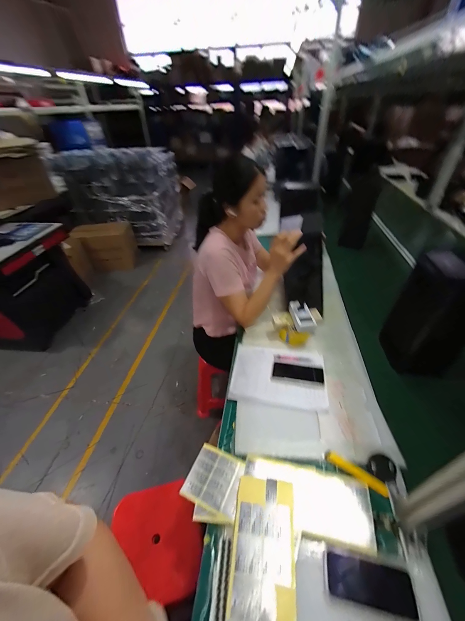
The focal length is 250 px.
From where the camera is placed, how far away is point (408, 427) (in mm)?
823

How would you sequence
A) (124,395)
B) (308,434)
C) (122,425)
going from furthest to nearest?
(124,395) → (122,425) → (308,434)

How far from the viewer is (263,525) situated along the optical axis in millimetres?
505

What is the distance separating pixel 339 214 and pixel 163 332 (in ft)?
4.995

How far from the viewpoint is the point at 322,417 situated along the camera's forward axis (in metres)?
0.681

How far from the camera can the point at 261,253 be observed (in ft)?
3.898

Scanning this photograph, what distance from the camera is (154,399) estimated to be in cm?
161.1

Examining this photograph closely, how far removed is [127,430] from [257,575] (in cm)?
123.0

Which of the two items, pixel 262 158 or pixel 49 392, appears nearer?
pixel 49 392

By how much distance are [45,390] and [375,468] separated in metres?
1.959

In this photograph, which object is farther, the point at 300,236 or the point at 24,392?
the point at 24,392

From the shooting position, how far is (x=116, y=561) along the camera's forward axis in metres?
0.298

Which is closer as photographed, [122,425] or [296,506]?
[296,506]

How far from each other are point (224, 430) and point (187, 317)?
1459mm

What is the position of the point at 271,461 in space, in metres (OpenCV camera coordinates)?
(0.097, 0.374, 0.611)

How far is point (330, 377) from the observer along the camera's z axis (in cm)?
78.0

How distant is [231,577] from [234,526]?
7.1 centimetres

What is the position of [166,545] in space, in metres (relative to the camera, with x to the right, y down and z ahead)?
(-0.192, 0.679, 0.712)

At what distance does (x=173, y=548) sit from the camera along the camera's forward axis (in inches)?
27.74

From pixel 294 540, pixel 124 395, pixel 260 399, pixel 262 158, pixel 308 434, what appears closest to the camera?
pixel 294 540

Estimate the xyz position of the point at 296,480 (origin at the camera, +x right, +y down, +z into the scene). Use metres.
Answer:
(0.147, 0.393, 0.570)

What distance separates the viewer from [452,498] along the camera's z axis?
0.371m

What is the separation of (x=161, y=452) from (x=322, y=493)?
1.062m
